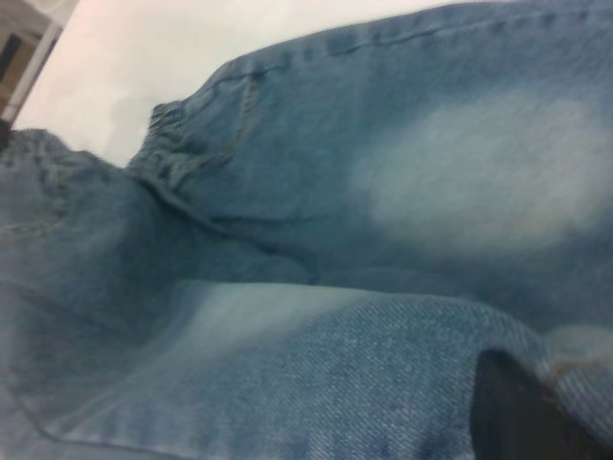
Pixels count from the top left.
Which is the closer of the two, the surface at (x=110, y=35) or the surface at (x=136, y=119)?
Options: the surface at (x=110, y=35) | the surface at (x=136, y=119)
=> the surface at (x=136, y=119)
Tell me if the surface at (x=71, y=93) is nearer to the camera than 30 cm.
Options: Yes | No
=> No
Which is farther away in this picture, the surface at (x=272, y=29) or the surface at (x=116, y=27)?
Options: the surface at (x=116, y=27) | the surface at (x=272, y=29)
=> the surface at (x=116, y=27)
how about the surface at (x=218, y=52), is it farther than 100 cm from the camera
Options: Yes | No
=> No
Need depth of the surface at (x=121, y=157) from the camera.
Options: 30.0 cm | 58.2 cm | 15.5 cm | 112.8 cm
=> 58.2 cm
